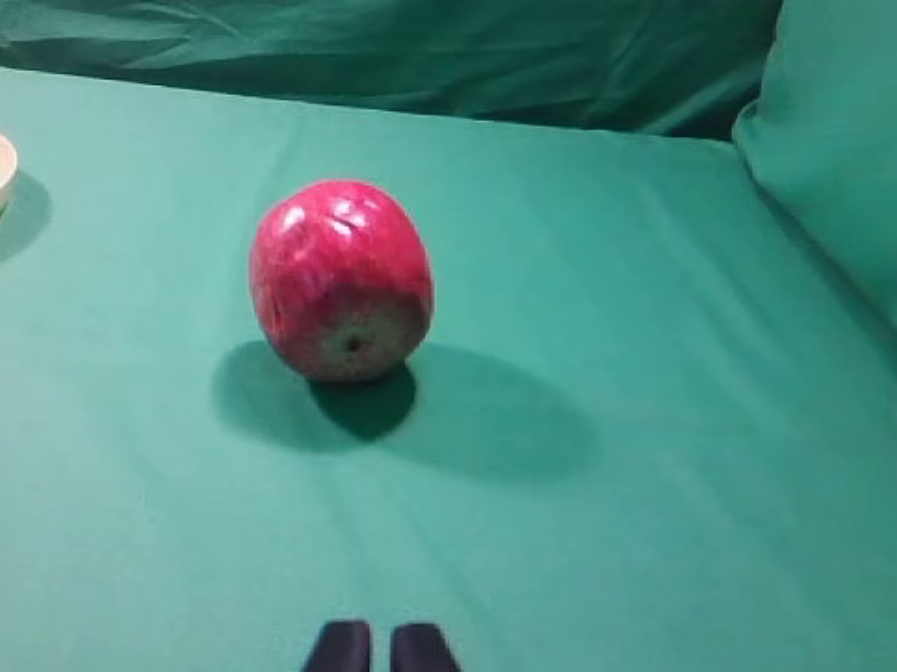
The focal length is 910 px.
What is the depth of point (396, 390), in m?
0.40
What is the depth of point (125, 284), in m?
0.45
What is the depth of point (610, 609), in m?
0.31
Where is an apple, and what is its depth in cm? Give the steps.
Pixel: (340, 279)
Opposite edges: (341, 180), (341, 381)
Span in pixels = 381 − 180 = 201 px
True span ≈ 8.2 cm
Depth = focal length × true span ÷ span in pixels = 910 × 8.2 ÷ 201 = 37.1 cm
